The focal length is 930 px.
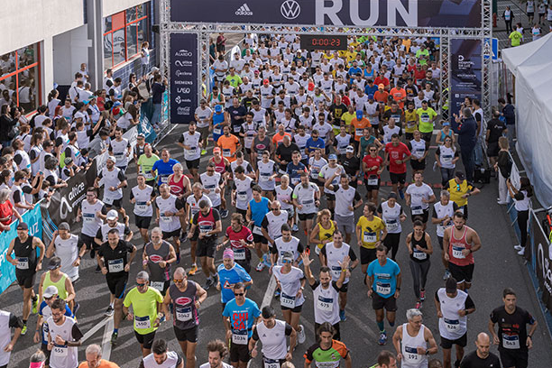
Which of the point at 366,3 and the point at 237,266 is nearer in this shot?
the point at 237,266

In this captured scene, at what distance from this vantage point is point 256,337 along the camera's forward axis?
11611mm

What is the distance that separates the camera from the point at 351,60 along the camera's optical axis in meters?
30.9

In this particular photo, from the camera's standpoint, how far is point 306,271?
12.5 m

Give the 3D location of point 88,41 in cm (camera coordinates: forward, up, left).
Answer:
(2823, 440, 576)

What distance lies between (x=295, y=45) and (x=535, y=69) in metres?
14.8

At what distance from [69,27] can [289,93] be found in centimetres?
709

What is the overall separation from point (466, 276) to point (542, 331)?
129 centimetres

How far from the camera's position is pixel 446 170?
18821 mm

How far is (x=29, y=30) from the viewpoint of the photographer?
2350cm

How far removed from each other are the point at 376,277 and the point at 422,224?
1284mm

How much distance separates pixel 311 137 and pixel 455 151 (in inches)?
117

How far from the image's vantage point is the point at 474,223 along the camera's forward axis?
18217 mm

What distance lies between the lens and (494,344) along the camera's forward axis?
11.0 meters

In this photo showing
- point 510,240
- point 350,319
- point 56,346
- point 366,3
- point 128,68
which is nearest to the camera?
point 56,346

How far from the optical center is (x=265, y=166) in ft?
55.7

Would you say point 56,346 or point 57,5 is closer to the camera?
point 56,346

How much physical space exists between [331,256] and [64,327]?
13.0 ft

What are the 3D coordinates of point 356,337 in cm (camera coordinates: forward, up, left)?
(1277, -210, -110)

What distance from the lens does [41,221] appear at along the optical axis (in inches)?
613

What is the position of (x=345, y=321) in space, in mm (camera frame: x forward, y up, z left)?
(13324, -1959, -983)

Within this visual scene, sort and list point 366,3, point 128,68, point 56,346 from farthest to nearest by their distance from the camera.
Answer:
1. point 128,68
2. point 366,3
3. point 56,346
